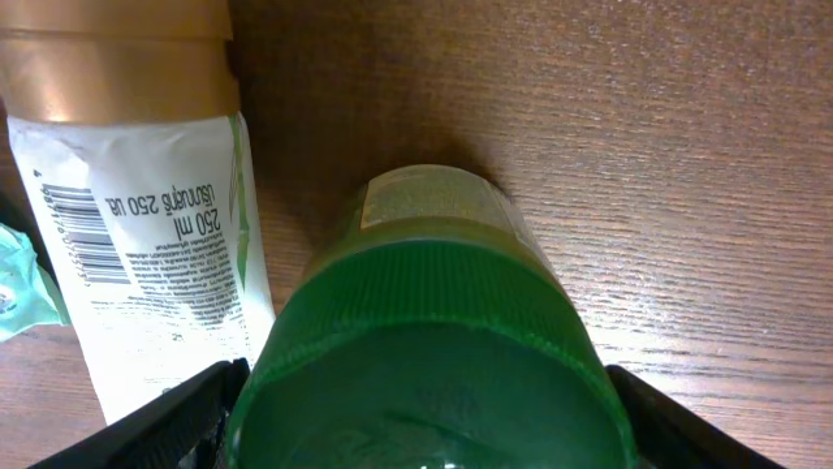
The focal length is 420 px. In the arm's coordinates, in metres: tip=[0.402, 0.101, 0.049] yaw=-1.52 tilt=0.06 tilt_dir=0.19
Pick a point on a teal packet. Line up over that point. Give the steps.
Teal packet: pixel (33, 306)
Spot straight below the gripper: (414, 273)
Error right in the image ≈ -0.127 m
Error up in the image ≈ -0.008 m
Image right, in the arm's axes = (cos(yaw), sin(yaw)) = (cos(-1.52), sin(-1.52)) = (0.051, -0.999)
Image up, in the arm's axes = (-sin(yaw), cos(yaw)) = (0.999, 0.051)
Move = error right × image right + error up × image up = -0.127 × (0.051, -0.999) + (-0.008) × (0.999, 0.051) = (-0.014, 0.126) m
Goal = tip + move = (0.402, 0.101) + (-0.014, 0.126) = (0.388, 0.227) m
Length of the move = √((-0.014)² + 0.126²) = 0.127 m
Lined up already (within 0.02 m)? 0.127 ≥ 0.02, so no
